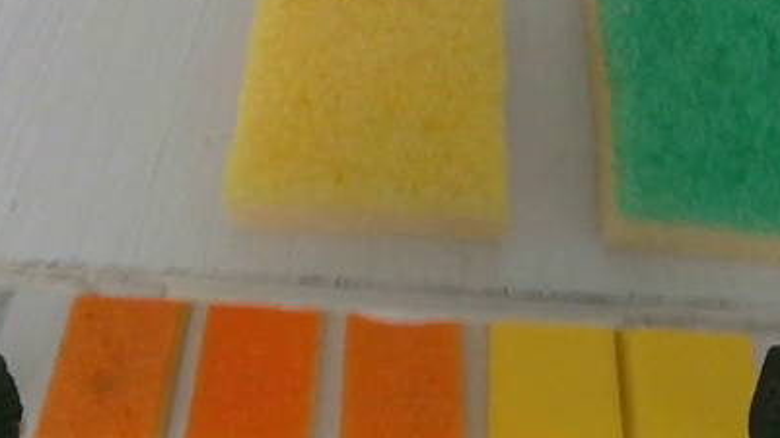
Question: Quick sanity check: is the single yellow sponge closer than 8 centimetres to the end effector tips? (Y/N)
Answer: N

